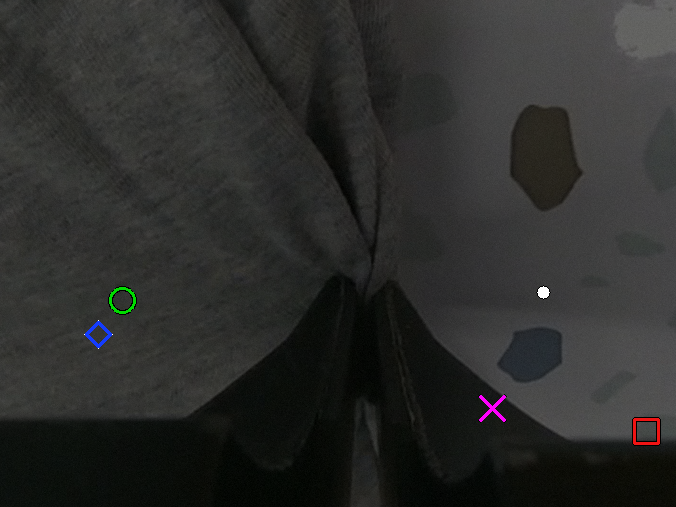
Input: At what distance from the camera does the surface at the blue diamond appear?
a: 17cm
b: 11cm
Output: a
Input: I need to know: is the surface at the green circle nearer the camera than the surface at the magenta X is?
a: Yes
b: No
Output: b
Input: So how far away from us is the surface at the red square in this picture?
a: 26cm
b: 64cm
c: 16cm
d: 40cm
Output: c
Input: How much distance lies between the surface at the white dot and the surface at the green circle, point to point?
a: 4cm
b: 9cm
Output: b
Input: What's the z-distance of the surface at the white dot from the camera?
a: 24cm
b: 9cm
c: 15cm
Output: c
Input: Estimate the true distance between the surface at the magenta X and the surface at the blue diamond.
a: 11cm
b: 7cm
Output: a
